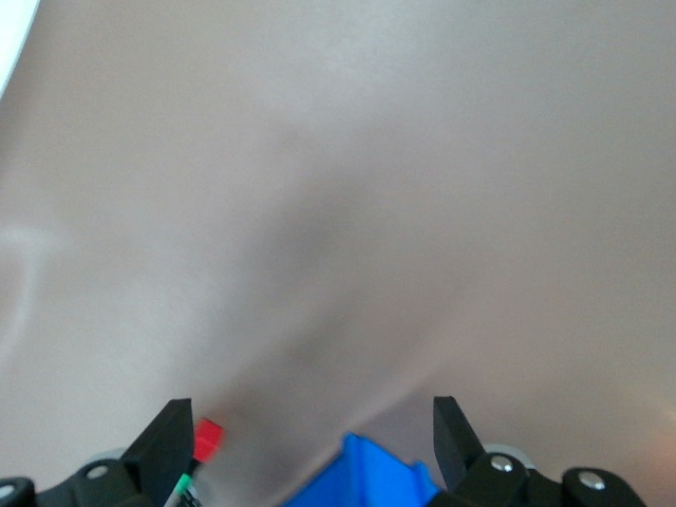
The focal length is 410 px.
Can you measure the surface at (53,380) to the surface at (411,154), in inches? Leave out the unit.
23.3
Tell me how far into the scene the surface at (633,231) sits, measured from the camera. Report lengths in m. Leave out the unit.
0.492
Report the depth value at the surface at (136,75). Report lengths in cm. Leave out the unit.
43.7
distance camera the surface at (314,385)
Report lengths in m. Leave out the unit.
0.581
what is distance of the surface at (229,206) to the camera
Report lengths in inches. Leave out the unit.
19.2
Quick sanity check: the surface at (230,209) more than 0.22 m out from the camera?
Yes.
